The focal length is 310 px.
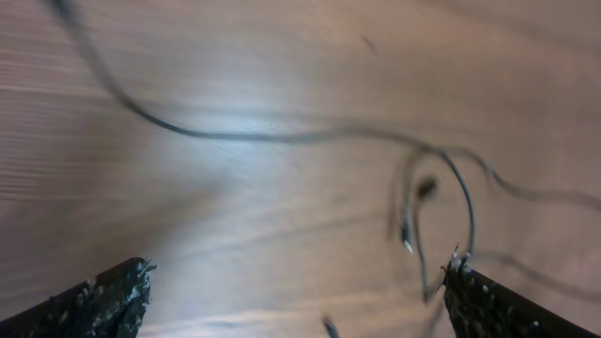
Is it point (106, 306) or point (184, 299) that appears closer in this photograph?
point (106, 306)

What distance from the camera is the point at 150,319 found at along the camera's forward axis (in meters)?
0.287

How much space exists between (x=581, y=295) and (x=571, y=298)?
0.109 feet

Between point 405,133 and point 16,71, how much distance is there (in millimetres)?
395

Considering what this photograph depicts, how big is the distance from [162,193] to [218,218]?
58mm

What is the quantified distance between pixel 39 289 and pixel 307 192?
0.256 metres

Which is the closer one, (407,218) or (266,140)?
(266,140)

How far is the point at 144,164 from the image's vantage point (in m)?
0.279

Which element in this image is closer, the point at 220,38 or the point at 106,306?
the point at 106,306

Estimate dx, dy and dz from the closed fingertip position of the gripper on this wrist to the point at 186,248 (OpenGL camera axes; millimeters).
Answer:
(-111, -43, -202)

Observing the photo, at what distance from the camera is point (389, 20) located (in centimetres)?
37.7

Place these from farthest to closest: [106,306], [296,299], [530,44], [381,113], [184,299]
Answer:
[530,44] > [381,113] > [296,299] > [184,299] > [106,306]

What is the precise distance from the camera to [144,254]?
0.926ft

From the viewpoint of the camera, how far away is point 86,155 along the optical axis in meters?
0.261

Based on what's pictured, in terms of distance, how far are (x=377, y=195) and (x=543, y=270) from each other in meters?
0.390

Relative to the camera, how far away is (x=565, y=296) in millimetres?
560

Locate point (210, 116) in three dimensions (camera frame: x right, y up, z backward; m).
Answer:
(-0.089, 0.052, -0.300)

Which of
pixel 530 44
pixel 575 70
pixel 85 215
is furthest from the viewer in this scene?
pixel 575 70

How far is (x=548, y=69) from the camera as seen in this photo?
1.673 ft

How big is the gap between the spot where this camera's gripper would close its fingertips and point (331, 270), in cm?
28.3

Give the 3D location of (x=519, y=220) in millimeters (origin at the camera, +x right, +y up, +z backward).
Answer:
(361, -83, -498)

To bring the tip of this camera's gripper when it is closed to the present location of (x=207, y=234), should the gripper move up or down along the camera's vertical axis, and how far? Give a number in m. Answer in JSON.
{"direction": "down", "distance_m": 0.031}

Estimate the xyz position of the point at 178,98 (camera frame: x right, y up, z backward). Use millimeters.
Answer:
(-116, 68, -288)

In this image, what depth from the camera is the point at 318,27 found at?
0.341m

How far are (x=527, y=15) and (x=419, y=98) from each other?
26.4cm

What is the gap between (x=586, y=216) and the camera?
0.576 metres

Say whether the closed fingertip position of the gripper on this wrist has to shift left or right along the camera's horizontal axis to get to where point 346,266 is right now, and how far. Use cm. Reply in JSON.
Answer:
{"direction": "right", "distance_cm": 5.6}
